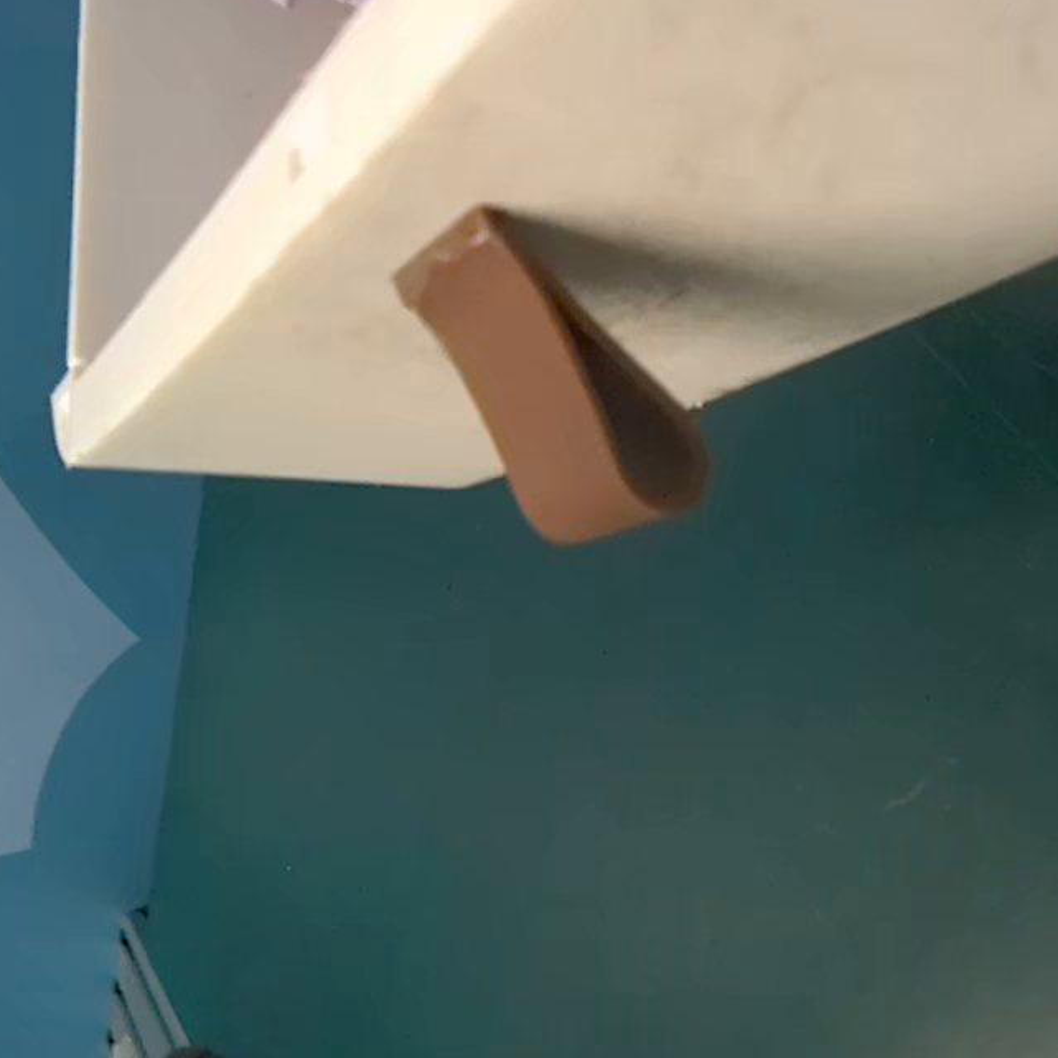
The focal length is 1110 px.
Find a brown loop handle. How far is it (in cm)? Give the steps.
Position in the image: (608, 463)
Edges: (414, 259), (658, 518)
Size in the image = sqrt((658 - 414)**2 + (518 - 259)**2) = 356 px
Real size ~ 3.7 cm
Depth = focal length * real size / size in the image = 1110 * 3.7 / 356 = 11.5 cm
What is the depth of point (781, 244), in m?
0.12
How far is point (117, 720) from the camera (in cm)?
69.9
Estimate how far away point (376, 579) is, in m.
0.44
